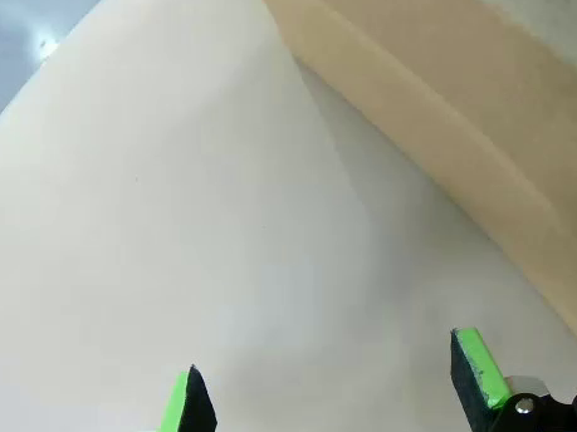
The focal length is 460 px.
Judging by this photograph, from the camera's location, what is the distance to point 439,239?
0.768 ft

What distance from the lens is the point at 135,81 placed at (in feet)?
0.944

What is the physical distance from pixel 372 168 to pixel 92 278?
189 mm

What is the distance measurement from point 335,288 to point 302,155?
0.251ft

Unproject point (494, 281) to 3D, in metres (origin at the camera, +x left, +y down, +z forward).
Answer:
(-0.110, 0.035, 0.225)

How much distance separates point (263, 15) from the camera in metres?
0.273

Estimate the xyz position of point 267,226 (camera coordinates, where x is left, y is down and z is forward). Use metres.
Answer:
(0.012, 0.006, 0.255)

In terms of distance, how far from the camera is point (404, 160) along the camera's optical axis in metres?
0.243

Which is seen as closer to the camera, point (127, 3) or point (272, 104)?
point (272, 104)

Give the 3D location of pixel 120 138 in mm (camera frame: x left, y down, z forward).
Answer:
(111, -51, 284)

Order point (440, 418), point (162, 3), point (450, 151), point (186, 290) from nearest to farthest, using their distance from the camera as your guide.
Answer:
point (450, 151)
point (440, 418)
point (186, 290)
point (162, 3)

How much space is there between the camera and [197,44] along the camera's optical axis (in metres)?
0.280

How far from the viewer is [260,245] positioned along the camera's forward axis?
255 millimetres

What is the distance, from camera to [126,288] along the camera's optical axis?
0.888 ft

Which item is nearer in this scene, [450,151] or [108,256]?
[450,151]

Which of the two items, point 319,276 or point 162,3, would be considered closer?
point 319,276

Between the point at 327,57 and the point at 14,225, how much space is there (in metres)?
0.255

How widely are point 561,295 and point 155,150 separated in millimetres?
244

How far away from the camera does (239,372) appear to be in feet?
0.816

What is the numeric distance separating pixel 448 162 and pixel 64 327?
10.16 inches

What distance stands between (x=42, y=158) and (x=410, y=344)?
278mm

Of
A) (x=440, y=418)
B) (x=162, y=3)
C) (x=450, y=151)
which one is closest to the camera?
(x=450, y=151)

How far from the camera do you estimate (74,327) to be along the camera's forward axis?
276 mm
